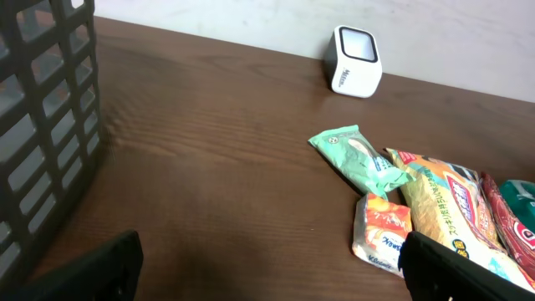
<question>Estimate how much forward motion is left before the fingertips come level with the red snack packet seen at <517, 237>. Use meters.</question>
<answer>0.158</answer>
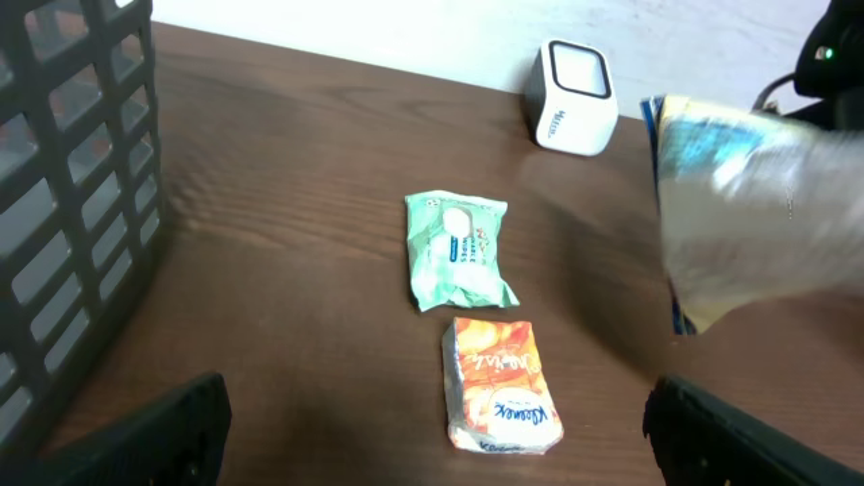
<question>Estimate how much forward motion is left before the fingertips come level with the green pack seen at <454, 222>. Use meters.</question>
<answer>0.221</answer>
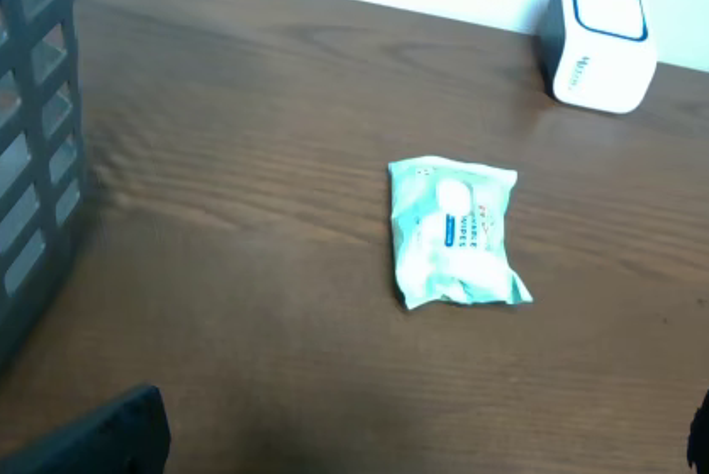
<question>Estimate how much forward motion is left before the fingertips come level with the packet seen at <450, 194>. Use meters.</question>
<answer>0.222</answer>
